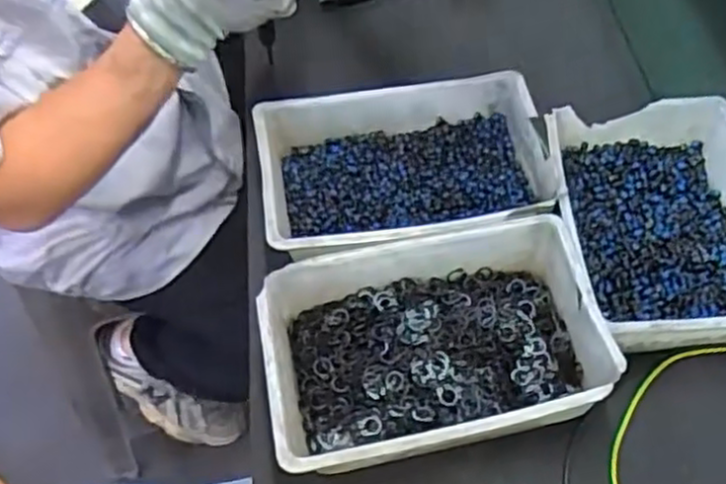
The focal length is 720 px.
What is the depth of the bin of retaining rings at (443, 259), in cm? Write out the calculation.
Edges: (264, 380), (595, 305)
Physical span ≈ 21.1 cm
Span in pixels = √((595 − 264)² + (380 − 305)²) = 339 px
Distance from the camera = focal length × physical span / span in pixels = 720 × 21.1 / 339 = 44.8 cm
